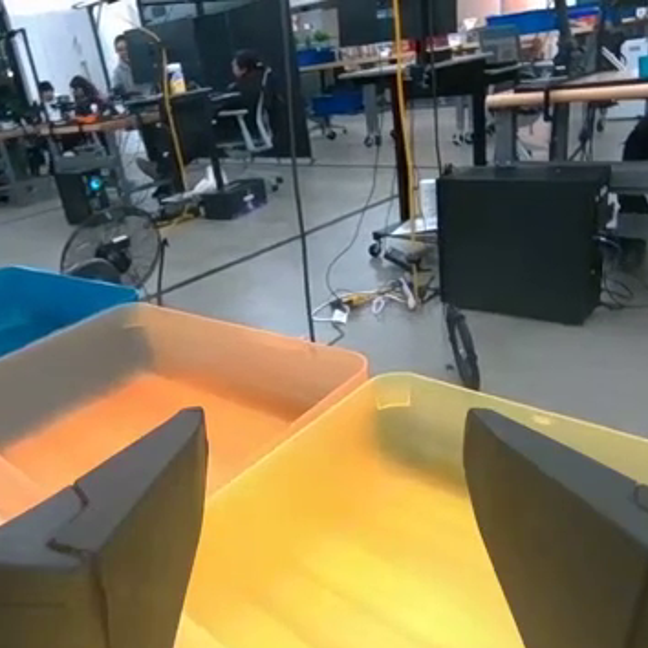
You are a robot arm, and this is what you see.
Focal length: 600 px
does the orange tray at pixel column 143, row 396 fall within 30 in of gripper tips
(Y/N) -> Y
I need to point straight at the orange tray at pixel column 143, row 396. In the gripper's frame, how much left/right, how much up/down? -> left 5.0 in and down 6.5 in
